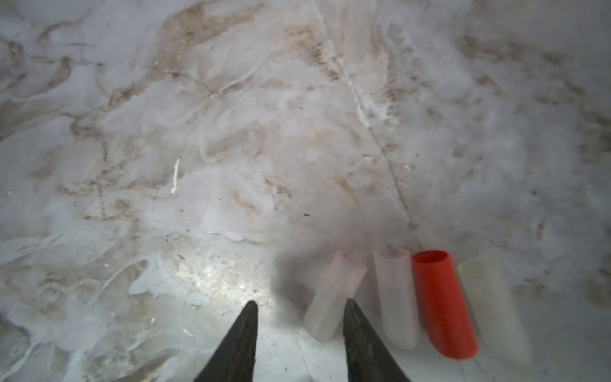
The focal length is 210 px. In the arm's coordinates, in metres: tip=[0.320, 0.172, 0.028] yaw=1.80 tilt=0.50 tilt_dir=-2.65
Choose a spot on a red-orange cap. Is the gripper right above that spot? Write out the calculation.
Red-orange cap: at (441, 301)
Where the gripper would land: (306, 297)
Gap right in the picture ≈ 0.057 m
Gap up in the picture ≈ 0.008 m
Picture right, in the arm's axes = (cos(yaw), sin(yaw)) = (cos(1.80), sin(1.80)) = (-0.227, 0.974)
Picture up, in the arm's axes = (-sin(yaw), cos(yaw)) = (-0.974, -0.227)
Move = gap right × picture right + gap up × picture up = 0.057 × (-0.227, 0.974) + 0.008 × (-0.974, -0.227) = (-0.021, 0.054) m
Goal = tip + move = (0.320, 0.172) + (-0.021, 0.054) = (0.299, 0.226) m
Length of the move = √((-0.021)² + 0.054²) = 0.058 m
Lined up (within 0.02 m)? 0.058 ≥ 0.02, so no
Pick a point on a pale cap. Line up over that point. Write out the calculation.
Pale cap: at (489, 298)
Where the gripper would land: (306, 297)
Gap right in the picture ≈ 0.082 m
Gap up in the picture ≈ 0.007 m
Picture right, in the arm's axes = (cos(yaw), sin(yaw)) = (cos(1.80), sin(1.80)) = (-0.227, 0.974)
Picture up, in the arm's axes = (-sin(yaw), cos(yaw)) = (-0.974, -0.227)
Move = gap right × picture right + gap up × picture up = 0.082 × (-0.227, 0.974) + 0.007 × (-0.974, -0.227) = (-0.025, 0.078) m
Goal = tip + move = (0.320, 0.172) + (-0.025, 0.078) = (0.295, 0.250) m
Length of the move = √((-0.025)² + 0.078²) = 0.082 m
Lined up before moving (within 0.02 m)? 0.082 ≥ 0.02, so no
